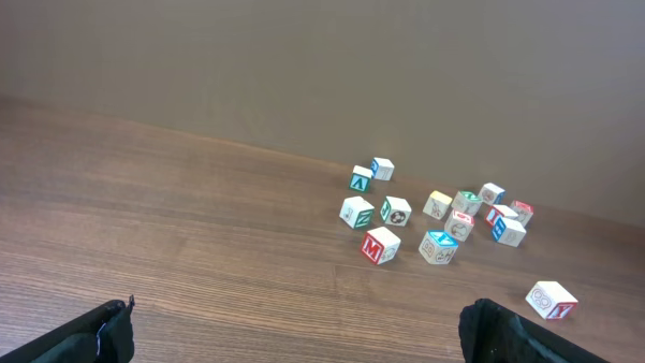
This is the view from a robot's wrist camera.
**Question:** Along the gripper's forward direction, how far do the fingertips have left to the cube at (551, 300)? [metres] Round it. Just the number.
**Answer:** 0.22

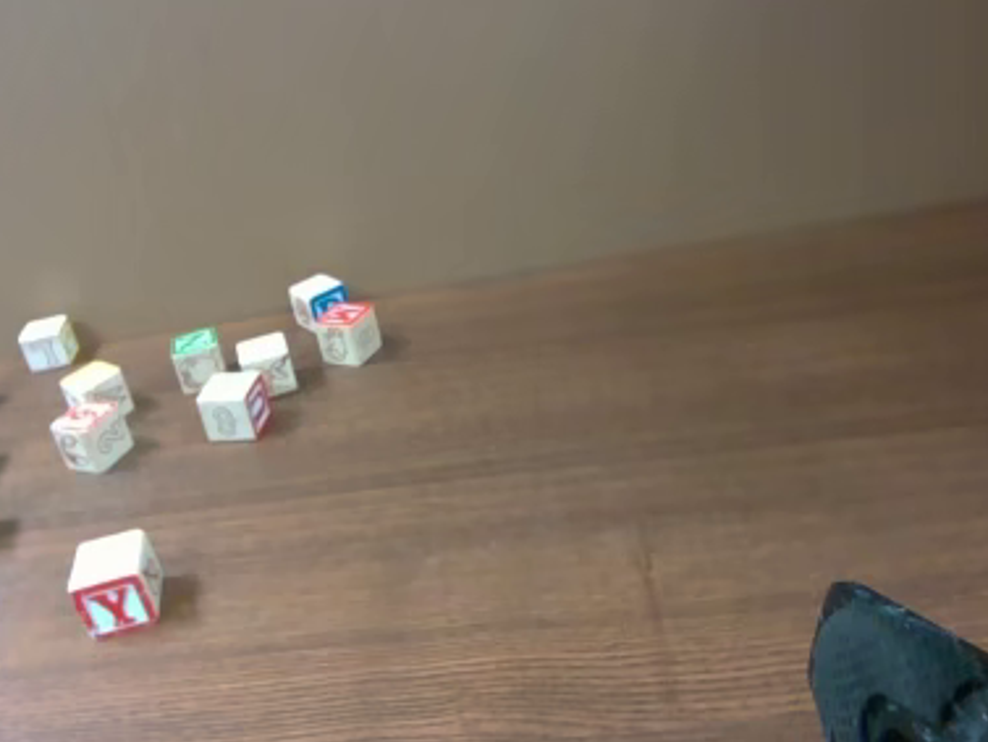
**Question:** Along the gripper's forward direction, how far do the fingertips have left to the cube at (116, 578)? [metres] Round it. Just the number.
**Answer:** 0.21

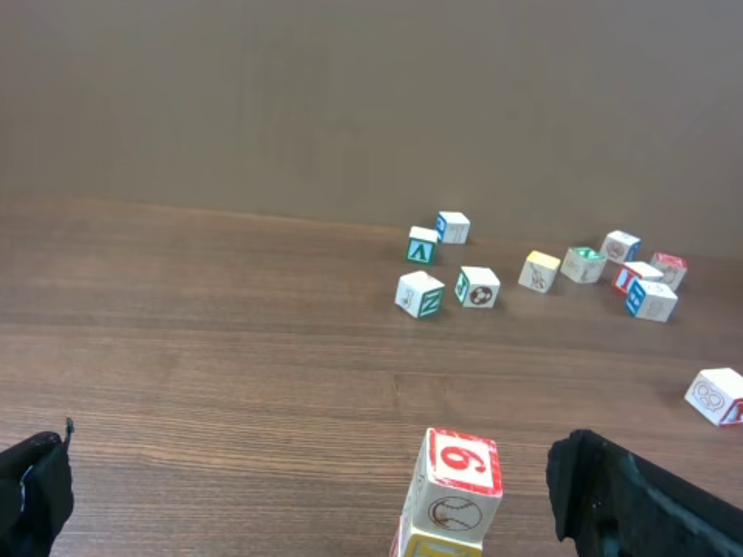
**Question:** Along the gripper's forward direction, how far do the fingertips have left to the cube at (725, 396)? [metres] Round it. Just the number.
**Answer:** 0.22

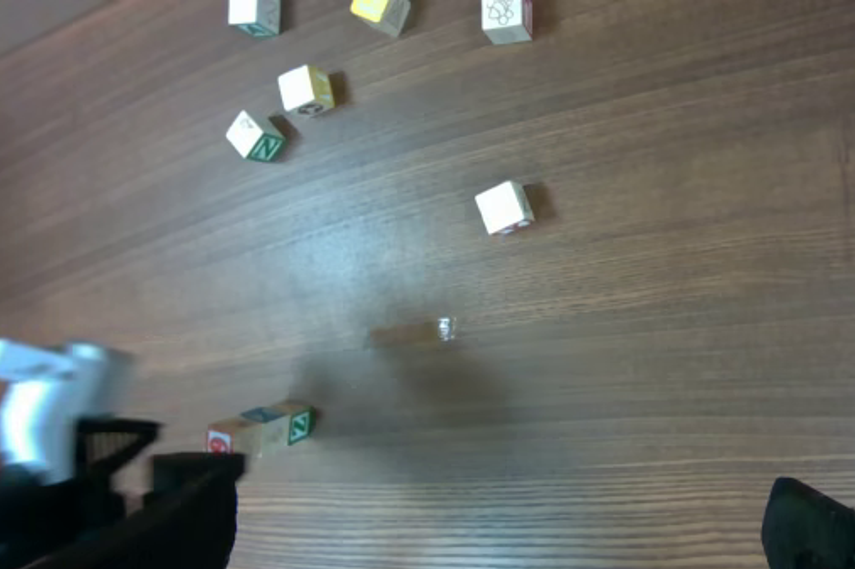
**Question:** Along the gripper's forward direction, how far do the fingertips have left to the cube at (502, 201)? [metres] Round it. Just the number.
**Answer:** 0.33

